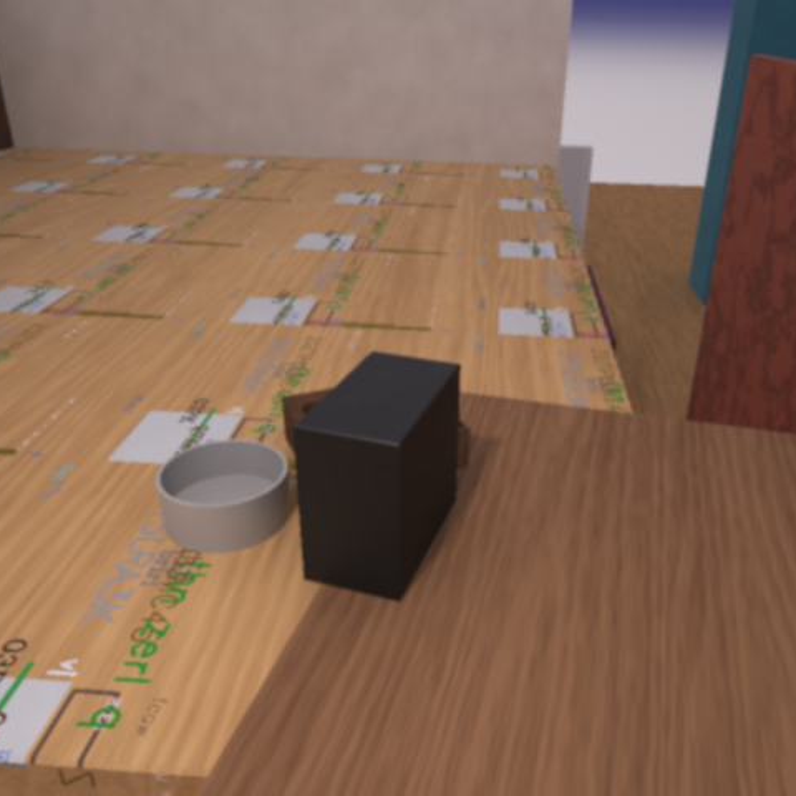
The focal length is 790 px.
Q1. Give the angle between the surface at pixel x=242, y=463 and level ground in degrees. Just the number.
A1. 89

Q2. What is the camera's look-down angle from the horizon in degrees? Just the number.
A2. 26

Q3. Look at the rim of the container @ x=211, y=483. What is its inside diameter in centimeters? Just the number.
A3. 6.9

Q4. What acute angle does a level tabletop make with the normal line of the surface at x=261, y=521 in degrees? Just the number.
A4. 1

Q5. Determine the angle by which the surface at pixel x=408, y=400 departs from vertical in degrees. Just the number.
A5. 90

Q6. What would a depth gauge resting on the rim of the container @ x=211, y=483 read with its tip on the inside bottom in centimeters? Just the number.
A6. 2.4

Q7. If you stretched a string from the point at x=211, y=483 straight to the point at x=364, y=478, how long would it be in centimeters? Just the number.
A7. 15.3

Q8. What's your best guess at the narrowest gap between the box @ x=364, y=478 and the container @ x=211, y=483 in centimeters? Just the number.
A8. 3.2

